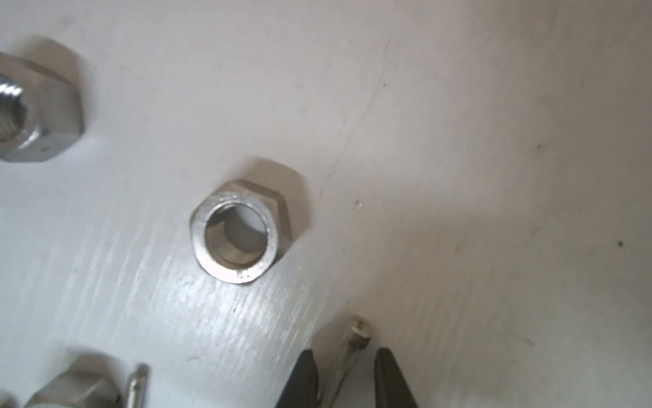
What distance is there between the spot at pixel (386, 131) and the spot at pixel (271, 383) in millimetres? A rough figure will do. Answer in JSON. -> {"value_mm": 80}
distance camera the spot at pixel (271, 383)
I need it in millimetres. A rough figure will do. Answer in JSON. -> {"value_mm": 103}
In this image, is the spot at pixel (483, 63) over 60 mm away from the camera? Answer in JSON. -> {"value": true}
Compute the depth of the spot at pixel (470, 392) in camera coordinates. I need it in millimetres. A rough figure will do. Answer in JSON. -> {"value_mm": 97}
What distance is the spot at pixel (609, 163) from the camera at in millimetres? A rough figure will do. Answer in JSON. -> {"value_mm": 84}
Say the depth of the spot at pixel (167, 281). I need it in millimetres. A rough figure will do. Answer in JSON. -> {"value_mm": 100}
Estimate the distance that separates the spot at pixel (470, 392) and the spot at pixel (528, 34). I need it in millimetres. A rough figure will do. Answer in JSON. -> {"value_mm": 100}
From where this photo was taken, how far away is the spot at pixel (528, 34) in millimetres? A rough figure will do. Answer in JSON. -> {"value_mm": 82}
